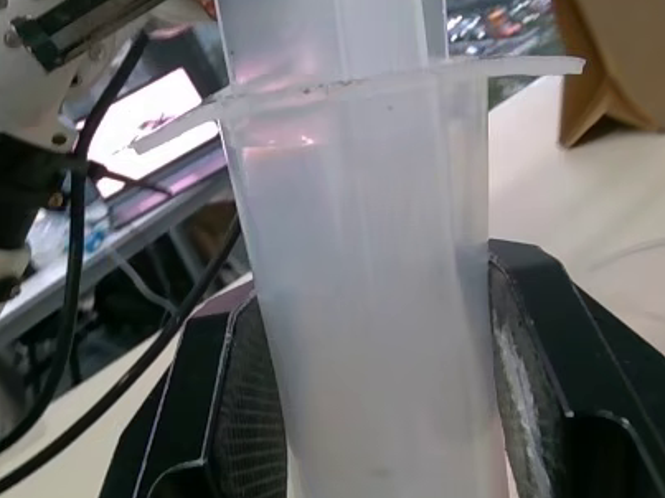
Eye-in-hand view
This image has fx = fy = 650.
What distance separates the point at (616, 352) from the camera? 6.7 cm
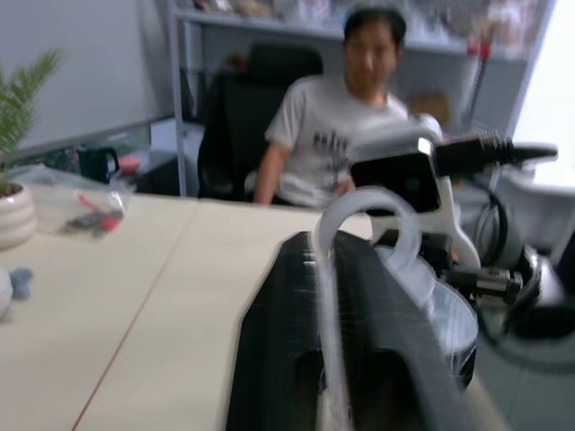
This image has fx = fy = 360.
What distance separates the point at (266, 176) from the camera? 113.9 cm
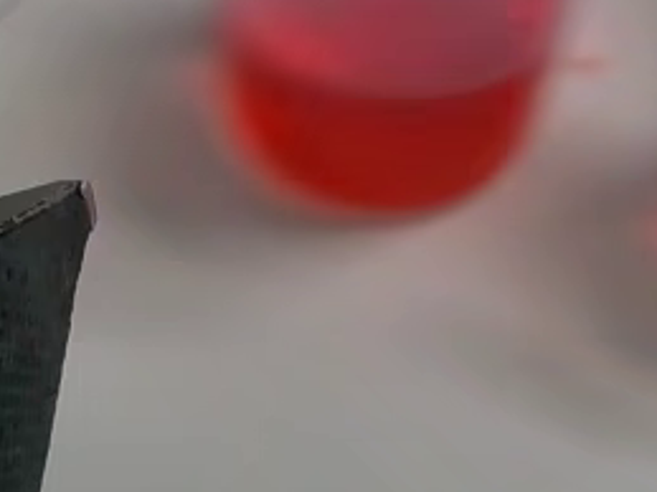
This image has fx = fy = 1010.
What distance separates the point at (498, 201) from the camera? 25.0 cm
